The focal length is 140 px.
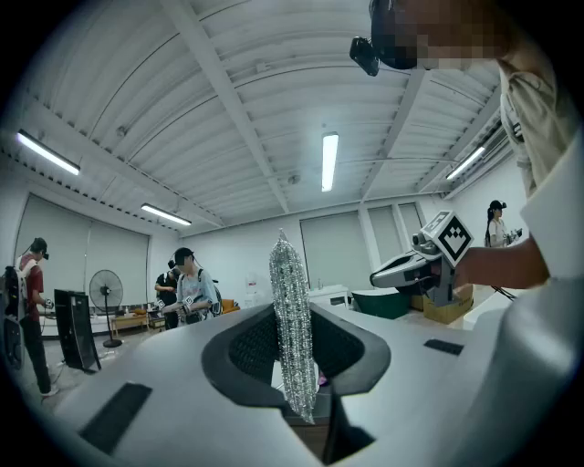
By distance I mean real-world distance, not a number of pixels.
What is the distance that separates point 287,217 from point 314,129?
2322 mm

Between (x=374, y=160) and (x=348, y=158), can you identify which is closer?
(x=374, y=160)

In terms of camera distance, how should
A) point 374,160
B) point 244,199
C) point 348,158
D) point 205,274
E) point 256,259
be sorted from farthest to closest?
point 256,259 → point 244,199 → point 348,158 → point 374,160 → point 205,274

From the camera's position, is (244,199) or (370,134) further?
(244,199)

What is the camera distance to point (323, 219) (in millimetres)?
3514

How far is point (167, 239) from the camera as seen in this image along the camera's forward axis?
3532 mm

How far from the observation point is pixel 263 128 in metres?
1.393

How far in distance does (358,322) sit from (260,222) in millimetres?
3755

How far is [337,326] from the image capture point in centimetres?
7.2

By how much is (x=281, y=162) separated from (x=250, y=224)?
214.6 cm

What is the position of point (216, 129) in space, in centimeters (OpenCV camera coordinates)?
(-89.2, -124.3, 126.7)

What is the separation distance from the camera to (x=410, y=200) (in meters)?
3.059

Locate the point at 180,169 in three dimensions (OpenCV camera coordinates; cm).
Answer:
(-175.2, -103.4, 167.7)

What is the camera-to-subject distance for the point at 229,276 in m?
3.408

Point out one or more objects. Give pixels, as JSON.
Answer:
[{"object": "silvery mesh scourer", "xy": [293, 327]}]

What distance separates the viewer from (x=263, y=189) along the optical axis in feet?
8.720

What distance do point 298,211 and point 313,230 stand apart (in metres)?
0.614

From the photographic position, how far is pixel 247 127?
1240 mm
